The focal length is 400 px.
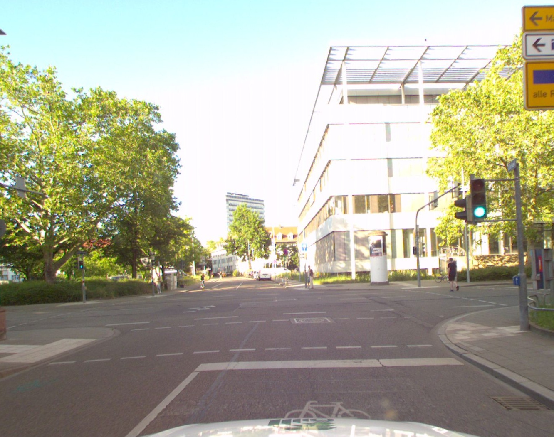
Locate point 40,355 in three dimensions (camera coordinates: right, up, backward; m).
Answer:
(-5.09, -2.95, -8.70)

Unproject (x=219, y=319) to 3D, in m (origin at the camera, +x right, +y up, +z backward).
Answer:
(-1.81, -3.21, -12.72)

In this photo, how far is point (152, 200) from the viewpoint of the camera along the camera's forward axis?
29.3 meters

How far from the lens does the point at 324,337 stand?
8.61 m

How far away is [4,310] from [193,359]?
666 centimetres

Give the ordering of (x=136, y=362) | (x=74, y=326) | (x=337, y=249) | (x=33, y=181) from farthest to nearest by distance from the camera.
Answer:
(x=337, y=249) > (x=33, y=181) > (x=74, y=326) > (x=136, y=362)

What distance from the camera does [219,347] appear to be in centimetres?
794

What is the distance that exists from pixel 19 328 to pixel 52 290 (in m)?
15.7

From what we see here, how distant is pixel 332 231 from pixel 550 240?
24.4m

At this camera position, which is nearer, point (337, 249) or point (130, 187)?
point (130, 187)

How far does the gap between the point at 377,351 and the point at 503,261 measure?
35.2 metres

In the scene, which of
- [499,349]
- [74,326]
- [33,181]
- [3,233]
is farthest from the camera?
[33,181]

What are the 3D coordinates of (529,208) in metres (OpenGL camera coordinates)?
(19.28, 0.73, -30.04)

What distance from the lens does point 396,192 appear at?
4270 centimetres

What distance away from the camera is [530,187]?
94.2 feet

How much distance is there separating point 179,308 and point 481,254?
31515mm

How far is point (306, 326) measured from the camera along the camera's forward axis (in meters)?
10.3

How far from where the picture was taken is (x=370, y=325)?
10184 millimetres

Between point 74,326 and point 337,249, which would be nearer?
point 74,326

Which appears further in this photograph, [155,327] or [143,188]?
[143,188]

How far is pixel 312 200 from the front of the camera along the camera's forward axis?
199ft

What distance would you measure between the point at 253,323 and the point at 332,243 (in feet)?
108

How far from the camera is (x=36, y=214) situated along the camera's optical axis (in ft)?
101
